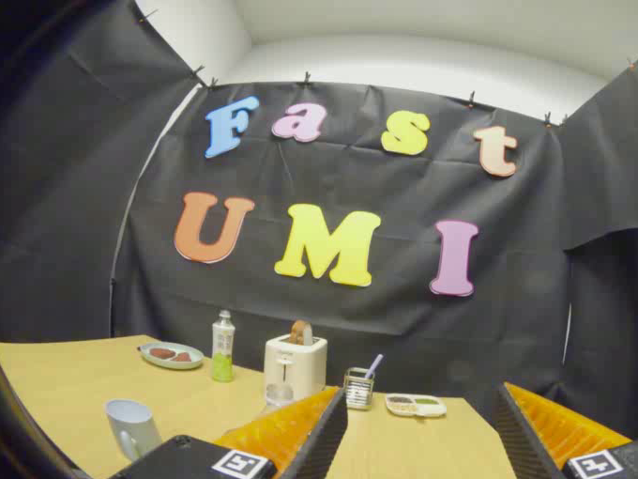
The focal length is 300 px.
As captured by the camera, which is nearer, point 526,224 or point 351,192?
point 526,224

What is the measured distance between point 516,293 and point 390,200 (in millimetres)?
590

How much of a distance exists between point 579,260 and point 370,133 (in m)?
0.976

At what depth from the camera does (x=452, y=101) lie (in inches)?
45.82

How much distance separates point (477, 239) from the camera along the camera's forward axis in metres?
0.935

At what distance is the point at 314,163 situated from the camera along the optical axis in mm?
1192

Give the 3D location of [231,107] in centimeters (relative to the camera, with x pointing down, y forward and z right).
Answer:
(-77.0, 138.6, -52.1)

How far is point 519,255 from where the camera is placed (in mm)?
860

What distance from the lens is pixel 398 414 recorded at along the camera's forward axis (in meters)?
0.597

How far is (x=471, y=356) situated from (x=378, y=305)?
367 millimetres

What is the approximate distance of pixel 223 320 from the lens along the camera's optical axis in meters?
0.780

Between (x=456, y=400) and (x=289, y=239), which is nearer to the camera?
(x=456, y=400)

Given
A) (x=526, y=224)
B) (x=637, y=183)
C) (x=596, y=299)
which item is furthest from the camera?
(x=526, y=224)

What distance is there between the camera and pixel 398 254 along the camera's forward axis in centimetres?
100.3

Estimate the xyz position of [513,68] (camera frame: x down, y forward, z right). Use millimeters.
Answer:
(-1164, 1166, 934)

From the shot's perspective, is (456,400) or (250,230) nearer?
(456,400)

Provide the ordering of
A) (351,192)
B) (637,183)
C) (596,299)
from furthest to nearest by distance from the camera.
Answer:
1. (351,192)
2. (596,299)
3. (637,183)

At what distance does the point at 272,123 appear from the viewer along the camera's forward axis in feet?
4.285

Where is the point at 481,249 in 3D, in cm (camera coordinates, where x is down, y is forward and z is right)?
(3.2, 92.0, 54.7)

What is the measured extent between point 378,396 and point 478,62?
1.851m

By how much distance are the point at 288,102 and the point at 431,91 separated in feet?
2.230

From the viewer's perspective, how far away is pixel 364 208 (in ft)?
3.593

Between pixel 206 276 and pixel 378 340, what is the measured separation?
0.684 meters
